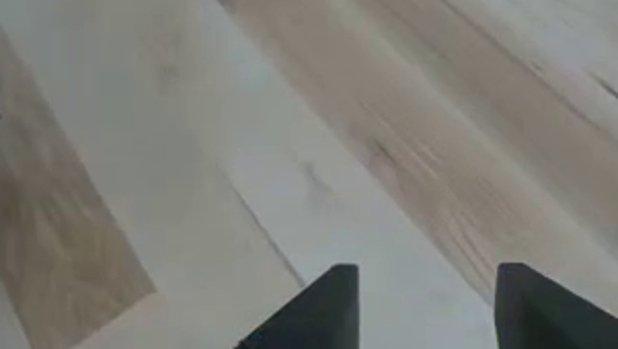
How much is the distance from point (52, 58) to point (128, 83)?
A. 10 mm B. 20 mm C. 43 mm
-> C
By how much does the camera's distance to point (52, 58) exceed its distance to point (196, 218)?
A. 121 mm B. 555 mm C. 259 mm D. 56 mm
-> D
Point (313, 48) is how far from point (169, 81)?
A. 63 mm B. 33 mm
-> A
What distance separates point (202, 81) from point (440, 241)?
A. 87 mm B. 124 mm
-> B
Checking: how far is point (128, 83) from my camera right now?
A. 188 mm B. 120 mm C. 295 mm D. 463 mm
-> C
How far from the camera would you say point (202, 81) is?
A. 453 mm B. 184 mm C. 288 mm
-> C
